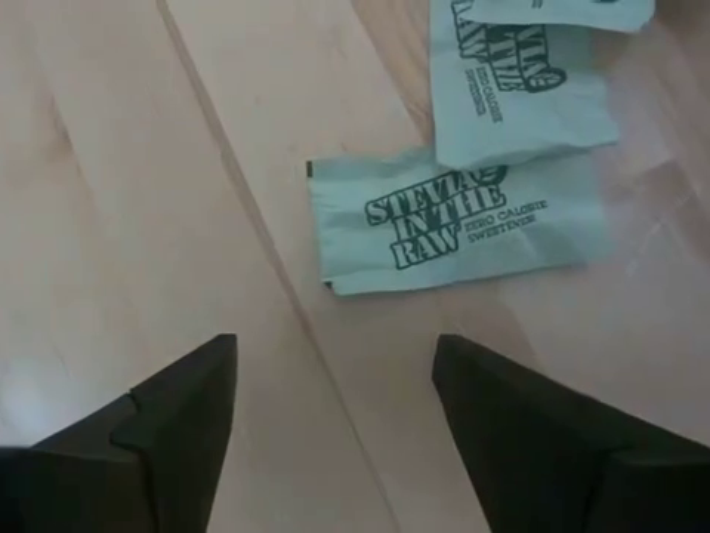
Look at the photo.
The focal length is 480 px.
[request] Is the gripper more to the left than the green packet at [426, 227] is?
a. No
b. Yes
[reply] b
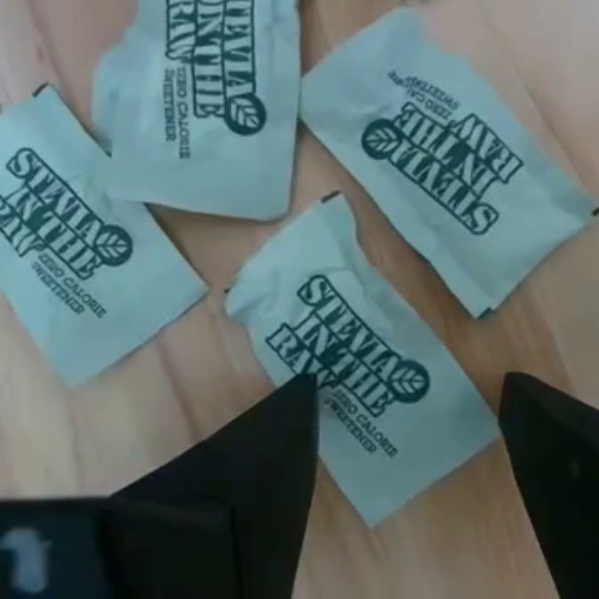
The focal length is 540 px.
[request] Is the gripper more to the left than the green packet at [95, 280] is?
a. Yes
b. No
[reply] b
